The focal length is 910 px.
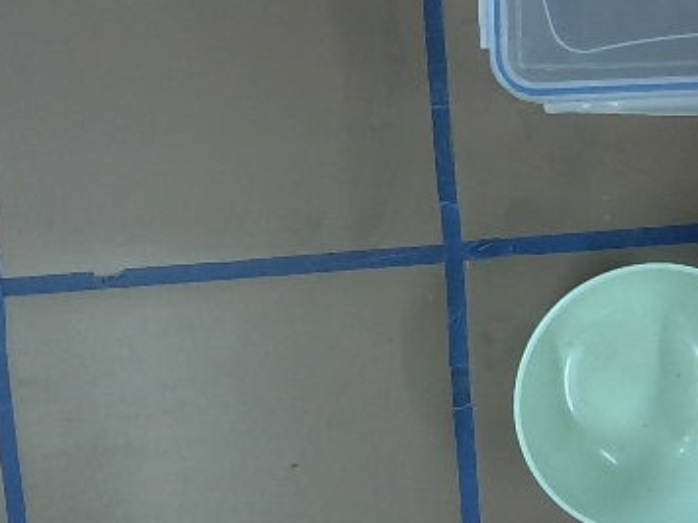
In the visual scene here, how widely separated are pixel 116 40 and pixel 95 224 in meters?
0.10

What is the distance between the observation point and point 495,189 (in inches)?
18.78

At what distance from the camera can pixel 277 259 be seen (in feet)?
1.60

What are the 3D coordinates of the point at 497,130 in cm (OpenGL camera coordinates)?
(7.8, 6.9, -47.3)

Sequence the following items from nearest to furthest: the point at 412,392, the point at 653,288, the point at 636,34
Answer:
1. the point at 636,34
2. the point at 653,288
3. the point at 412,392

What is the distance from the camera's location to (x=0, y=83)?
0.49m

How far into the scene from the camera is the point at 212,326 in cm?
49.4

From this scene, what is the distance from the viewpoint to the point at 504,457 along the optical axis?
0.49 meters

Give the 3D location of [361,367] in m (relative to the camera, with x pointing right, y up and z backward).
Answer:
(0.007, -0.057, -0.492)

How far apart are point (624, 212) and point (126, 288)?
268 millimetres

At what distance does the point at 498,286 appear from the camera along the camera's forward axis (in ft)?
1.59

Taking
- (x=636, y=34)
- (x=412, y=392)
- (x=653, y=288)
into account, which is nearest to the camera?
(x=636, y=34)

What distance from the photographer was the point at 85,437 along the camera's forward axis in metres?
0.51

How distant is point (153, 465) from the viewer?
50.4 cm

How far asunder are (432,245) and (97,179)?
7.10 inches

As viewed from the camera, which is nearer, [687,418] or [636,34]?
[636,34]

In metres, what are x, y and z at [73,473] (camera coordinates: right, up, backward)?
(-0.149, -0.115, -0.507)

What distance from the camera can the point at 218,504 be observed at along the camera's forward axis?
505mm

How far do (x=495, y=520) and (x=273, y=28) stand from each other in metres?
0.29

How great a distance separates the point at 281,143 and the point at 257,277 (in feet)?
0.24

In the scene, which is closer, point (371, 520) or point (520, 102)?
point (520, 102)

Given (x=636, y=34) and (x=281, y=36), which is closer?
(x=636, y=34)

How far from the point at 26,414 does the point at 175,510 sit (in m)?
0.10
